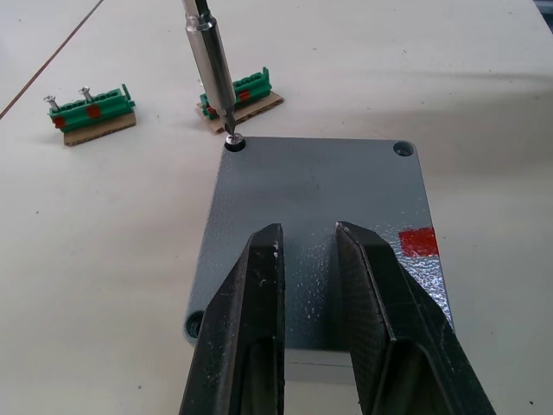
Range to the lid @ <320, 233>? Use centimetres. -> About 10.6 cm from the camera.
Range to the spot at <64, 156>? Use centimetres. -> About 20.9 cm from the camera.
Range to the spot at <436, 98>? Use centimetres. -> About 22.9 cm from the camera.
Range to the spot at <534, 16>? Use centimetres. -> About 28.5 cm from the camera.
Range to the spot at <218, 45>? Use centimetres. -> About 10.8 cm from the camera.
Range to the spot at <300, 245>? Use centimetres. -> About 10.4 cm from the camera.
